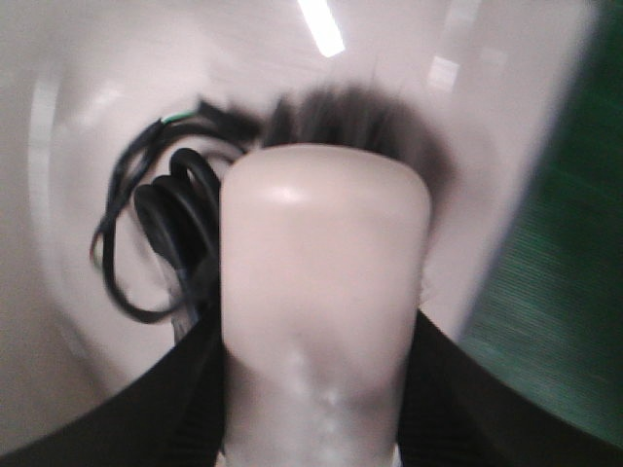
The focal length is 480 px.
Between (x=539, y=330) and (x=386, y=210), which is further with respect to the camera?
(x=539, y=330)

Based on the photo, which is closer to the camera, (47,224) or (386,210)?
(386,210)

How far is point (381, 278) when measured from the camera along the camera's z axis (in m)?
0.095

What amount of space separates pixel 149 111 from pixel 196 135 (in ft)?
0.058

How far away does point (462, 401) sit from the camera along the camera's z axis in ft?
0.256

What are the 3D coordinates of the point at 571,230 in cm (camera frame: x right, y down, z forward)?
(7.7, 0.4, 14.4)

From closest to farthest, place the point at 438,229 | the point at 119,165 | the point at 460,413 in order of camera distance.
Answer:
the point at 460,413 → the point at 438,229 → the point at 119,165

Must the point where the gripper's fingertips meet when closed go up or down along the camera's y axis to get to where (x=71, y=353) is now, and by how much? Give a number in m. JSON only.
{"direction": "down", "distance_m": 0.036}

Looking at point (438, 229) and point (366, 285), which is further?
point (438, 229)

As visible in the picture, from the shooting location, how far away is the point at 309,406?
0.099 m

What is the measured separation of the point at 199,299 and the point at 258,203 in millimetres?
95

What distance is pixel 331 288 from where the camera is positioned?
3.69 inches

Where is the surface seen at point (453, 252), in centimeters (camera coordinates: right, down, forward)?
(4.5, 1.1, 15.5)

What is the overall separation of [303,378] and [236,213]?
36mm

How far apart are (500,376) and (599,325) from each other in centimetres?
3.6

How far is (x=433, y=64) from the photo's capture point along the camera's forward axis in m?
0.137

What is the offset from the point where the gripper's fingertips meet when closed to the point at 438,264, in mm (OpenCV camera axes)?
(41, -15, 38)

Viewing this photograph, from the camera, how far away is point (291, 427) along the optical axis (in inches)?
3.94

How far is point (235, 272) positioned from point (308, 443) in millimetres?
38

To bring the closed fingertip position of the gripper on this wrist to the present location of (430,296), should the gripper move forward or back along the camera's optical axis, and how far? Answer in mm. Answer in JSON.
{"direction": "forward", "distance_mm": 43}

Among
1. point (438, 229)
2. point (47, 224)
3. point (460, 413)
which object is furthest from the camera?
point (47, 224)

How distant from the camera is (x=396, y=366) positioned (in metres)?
0.102

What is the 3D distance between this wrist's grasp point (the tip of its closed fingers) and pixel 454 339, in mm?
69

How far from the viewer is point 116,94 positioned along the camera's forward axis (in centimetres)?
17.2

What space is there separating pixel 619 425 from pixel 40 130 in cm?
23.3

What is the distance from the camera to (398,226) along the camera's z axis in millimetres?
95

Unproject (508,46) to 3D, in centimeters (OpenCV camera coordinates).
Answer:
(5.2, -4.6, 13.0)
